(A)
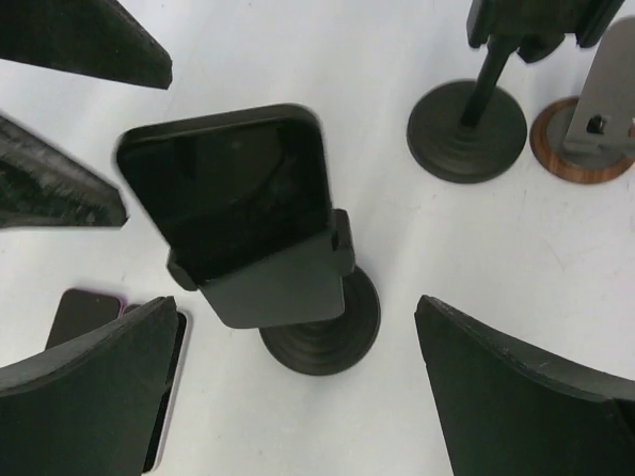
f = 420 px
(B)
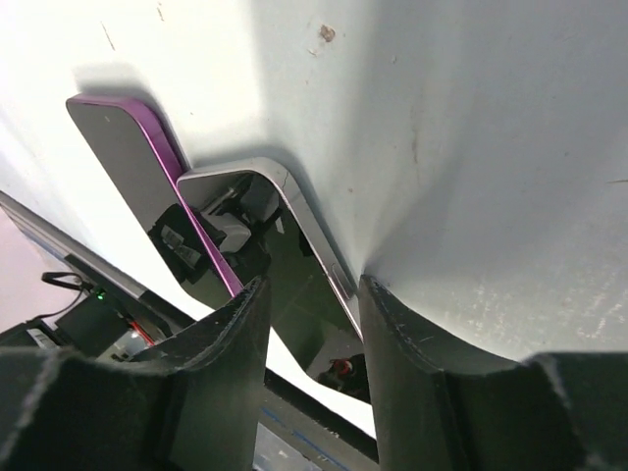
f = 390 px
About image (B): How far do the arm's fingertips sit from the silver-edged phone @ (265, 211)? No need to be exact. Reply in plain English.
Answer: Distance from the claw tips to the silver-edged phone @ (265, 211) is estimated at 3 cm.
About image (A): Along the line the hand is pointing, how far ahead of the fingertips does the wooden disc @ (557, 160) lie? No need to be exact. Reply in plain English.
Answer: Along the tool axis, the wooden disc @ (557, 160) sits beyond the tool tip by 23 cm.
